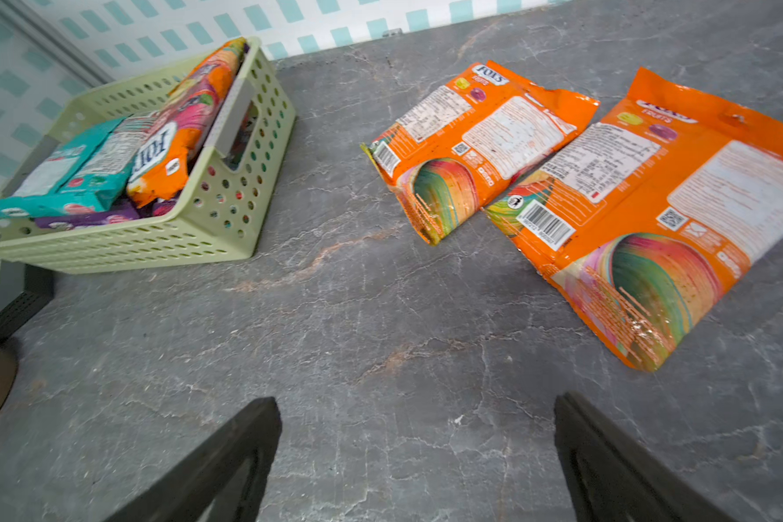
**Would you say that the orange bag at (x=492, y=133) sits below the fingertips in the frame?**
no

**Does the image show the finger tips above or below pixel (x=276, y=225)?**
below

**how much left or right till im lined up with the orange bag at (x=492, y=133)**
6.4 cm right

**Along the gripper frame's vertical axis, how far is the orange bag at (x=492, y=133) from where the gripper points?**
5.9 cm up

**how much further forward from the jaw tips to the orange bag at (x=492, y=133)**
20.7 cm

